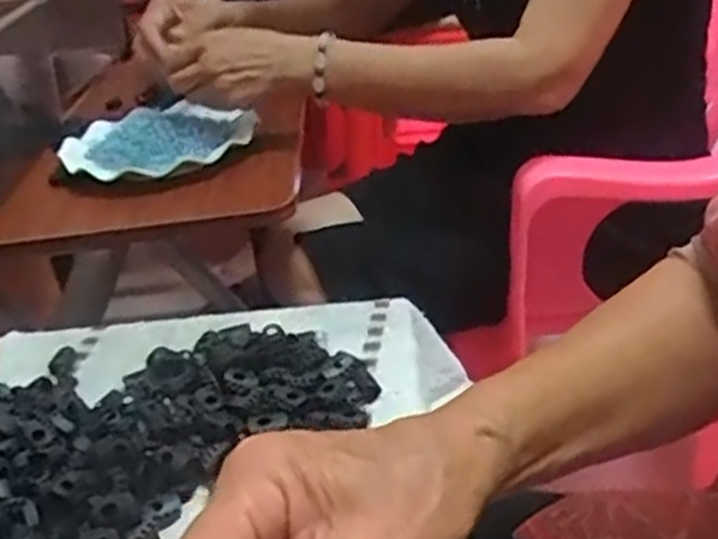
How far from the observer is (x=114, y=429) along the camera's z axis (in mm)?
456

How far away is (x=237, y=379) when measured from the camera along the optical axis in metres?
0.499

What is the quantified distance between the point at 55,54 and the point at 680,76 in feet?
2.646

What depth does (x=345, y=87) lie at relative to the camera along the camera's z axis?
0.751 m

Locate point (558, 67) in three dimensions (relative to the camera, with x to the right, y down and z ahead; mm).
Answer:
(176, -178, 721)

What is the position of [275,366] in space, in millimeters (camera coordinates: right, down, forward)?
(-51, 60, 509)

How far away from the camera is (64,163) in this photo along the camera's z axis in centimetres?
79.1

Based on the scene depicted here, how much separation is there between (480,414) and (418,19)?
2.753 ft

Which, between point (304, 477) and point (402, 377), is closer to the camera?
point (304, 477)

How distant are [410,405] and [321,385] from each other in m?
0.055

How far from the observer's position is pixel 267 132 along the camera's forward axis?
823 mm

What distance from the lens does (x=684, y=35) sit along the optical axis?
84.0cm

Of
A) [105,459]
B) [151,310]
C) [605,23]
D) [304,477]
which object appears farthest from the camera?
[151,310]

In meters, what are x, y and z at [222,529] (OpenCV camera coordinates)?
(-0.042, 0.080, 0.257)

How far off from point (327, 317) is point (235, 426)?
0.136 metres

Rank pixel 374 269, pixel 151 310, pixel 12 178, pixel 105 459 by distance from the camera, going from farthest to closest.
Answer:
pixel 151 310
pixel 374 269
pixel 12 178
pixel 105 459

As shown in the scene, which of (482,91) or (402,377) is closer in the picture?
(402,377)

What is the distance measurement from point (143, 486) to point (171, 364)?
4.49 inches

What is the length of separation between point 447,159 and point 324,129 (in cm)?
49.1

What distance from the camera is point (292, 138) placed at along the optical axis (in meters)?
0.856

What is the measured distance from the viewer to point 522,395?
1.064 ft

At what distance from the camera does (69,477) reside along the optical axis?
41.6 centimetres

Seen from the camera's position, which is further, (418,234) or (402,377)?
(418,234)
